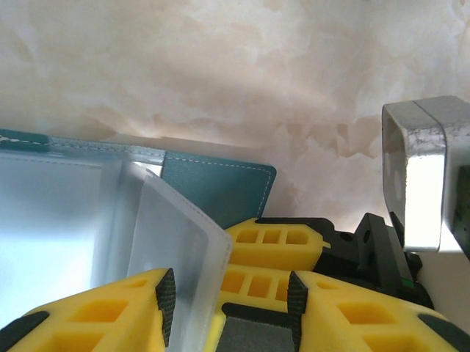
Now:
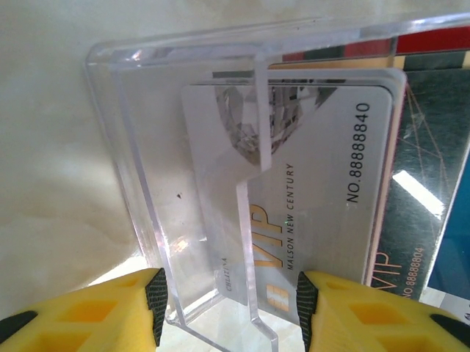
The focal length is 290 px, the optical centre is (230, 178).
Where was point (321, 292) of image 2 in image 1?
on the gripper
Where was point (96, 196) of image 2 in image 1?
out of view
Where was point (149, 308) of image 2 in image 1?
on the gripper
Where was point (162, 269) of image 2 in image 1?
on the gripper
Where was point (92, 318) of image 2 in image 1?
on the gripper
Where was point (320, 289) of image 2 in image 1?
on the gripper
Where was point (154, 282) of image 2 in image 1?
on the gripper
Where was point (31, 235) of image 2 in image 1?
out of view
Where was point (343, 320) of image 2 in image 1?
on the gripper
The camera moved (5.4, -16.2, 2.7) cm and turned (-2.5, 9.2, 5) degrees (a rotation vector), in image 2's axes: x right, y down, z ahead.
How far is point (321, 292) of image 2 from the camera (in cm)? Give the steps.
In image 1: it moves with the camera, so can't triangulate
Estimated depth ≈ 7.4 cm
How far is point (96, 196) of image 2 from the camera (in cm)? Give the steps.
In image 1: out of view, so can't triangulate
Estimated depth ≈ 8.4 cm
